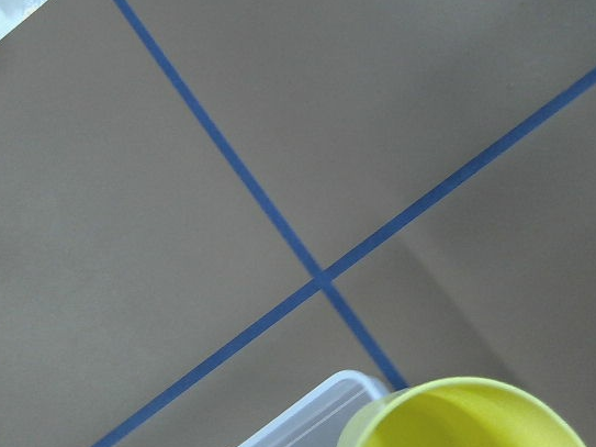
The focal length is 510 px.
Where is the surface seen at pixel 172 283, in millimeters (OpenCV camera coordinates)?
(-102, 49, 419)

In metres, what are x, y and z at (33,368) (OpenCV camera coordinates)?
(-0.225, 0.123, 0.435)

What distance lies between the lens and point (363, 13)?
1.401 feet

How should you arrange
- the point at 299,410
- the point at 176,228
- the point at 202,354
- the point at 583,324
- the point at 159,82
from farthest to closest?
the point at 159,82 > the point at 176,228 > the point at 202,354 > the point at 299,410 > the point at 583,324

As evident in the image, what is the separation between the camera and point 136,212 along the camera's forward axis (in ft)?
1.450

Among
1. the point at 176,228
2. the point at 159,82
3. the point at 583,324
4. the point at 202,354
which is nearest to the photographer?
the point at 583,324

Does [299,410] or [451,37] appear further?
[451,37]

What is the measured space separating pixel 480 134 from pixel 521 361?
0.544 feet

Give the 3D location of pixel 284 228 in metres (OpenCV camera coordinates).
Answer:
(-0.010, 0.004, 0.405)

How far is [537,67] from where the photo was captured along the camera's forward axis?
38.2 centimetres

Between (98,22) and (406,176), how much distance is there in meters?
0.335

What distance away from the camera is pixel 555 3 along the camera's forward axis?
0.389m

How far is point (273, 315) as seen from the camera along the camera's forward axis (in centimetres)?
39.3

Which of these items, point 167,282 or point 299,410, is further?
point 167,282

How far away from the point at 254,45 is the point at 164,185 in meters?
0.144

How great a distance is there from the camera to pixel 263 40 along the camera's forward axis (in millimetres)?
446

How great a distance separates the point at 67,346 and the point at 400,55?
0.366 m

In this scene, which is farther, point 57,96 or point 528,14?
point 57,96

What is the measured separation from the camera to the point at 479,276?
1.187 ft

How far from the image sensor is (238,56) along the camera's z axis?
44.9 cm

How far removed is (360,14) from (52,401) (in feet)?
1.351

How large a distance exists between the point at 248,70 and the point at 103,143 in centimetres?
14.7

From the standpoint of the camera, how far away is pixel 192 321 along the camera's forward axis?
408 mm
